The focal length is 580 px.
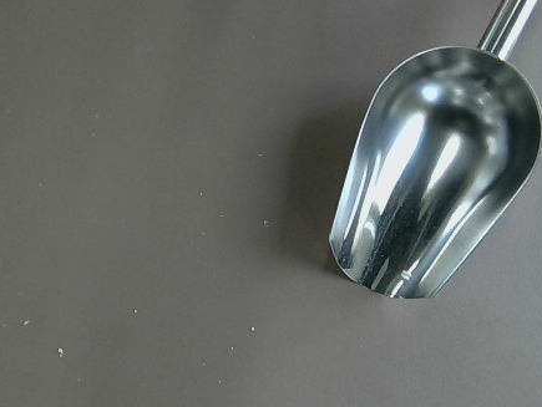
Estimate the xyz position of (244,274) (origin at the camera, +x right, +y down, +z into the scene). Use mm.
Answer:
(-16, 42, 345)

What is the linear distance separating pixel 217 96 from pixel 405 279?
16.0 cm

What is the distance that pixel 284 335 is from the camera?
13.35 inches

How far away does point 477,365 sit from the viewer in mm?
331

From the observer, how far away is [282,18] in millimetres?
369

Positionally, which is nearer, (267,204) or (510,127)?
(510,127)

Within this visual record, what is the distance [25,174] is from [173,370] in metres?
0.150

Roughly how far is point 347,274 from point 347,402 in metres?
0.073

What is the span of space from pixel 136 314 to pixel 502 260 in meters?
0.220

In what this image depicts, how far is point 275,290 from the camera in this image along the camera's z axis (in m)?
0.343

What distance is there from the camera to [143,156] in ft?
1.177

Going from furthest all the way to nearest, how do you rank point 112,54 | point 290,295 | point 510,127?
1. point 112,54
2. point 290,295
3. point 510,127

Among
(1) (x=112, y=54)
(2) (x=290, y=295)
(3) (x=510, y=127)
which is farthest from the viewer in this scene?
(1) (x=112, y=54)

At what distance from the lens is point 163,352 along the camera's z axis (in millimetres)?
341

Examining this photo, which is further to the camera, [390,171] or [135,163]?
[135,163]

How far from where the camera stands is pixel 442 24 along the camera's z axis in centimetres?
36.4

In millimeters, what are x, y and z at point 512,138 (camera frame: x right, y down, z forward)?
(135, -36, 316)

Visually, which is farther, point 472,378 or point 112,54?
point 112,54

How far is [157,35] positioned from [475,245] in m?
0.234

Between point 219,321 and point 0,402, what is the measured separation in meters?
0.133

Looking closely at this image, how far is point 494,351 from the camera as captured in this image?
33.2cm

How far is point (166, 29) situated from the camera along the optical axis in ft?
1.217

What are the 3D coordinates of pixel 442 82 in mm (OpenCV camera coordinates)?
(98, -69, 325)
